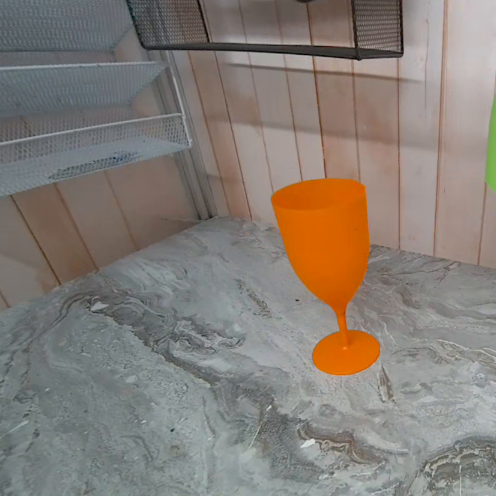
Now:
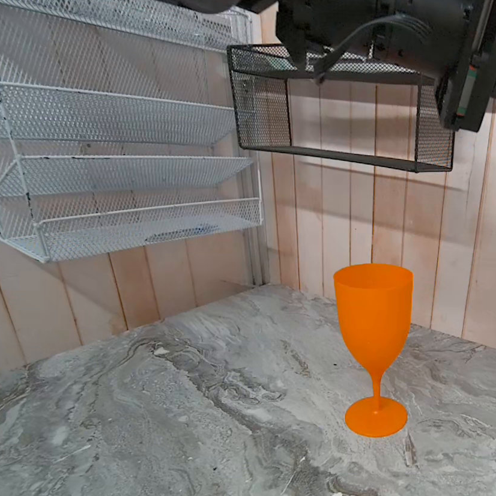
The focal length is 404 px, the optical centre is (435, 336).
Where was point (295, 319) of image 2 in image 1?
[249, 254]
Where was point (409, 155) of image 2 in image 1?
[351, 40]
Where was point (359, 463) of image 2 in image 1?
[331, 405]
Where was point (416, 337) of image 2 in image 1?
[384, 260]
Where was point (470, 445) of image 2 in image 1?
[449, 371]
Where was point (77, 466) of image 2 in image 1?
[15, 446]
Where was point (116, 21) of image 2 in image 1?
out of view
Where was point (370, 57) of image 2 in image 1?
out of view
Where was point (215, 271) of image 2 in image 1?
[150, 208]
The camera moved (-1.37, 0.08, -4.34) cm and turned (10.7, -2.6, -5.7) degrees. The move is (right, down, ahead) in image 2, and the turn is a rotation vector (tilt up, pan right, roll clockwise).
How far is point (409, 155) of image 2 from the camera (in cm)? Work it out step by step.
Same point in image 1: (351, 40)
Lens distortion: small, but non-square pixels can throw off triangulation
Depth by eye: about 67.5 cm
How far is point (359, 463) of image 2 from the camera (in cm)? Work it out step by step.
Same point in image 1: (331, 405)
Lens distortion: small, but non-square pixels can throw off triangulation
Depth by eye: about 42.0 cm
